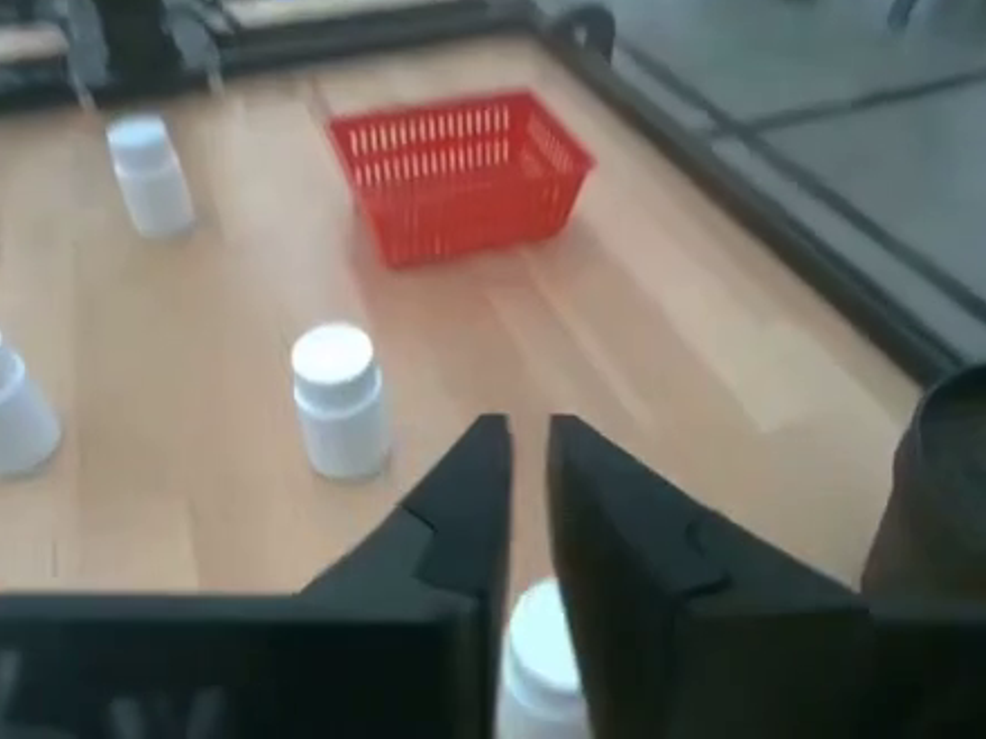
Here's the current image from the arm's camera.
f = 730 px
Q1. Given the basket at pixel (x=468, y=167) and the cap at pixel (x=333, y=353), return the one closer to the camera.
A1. Looks like the cap.

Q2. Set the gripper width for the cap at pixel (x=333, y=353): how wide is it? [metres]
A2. About 0.034 metres across.

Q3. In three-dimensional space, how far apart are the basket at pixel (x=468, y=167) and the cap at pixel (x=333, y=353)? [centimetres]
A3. Straight line: 27.0 centimetres.

